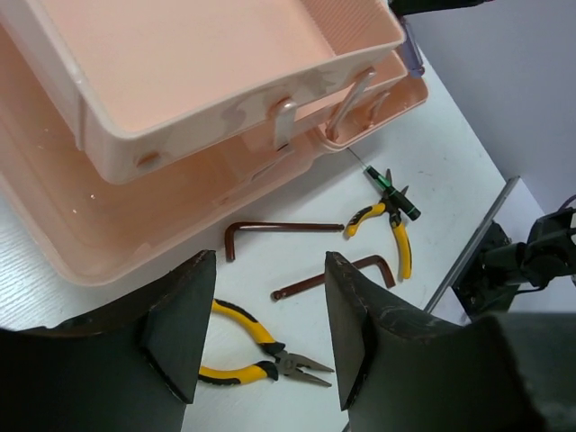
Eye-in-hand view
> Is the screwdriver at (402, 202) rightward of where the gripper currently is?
Yes
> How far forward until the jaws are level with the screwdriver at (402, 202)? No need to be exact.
Approx. 10 inches
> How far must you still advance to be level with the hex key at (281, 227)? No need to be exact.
Approx. 6 inches
